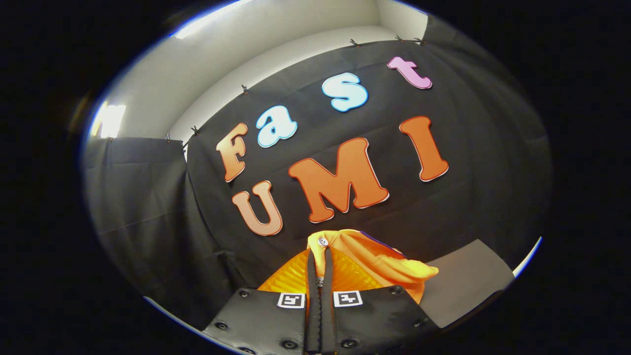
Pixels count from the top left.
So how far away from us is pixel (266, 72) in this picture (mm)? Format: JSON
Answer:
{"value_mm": 892}
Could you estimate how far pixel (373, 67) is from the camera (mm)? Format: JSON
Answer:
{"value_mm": 617}
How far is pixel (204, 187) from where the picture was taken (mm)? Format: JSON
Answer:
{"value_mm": 904}
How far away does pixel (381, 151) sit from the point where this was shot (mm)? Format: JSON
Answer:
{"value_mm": 630}
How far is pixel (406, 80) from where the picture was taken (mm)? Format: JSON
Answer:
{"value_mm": 574}
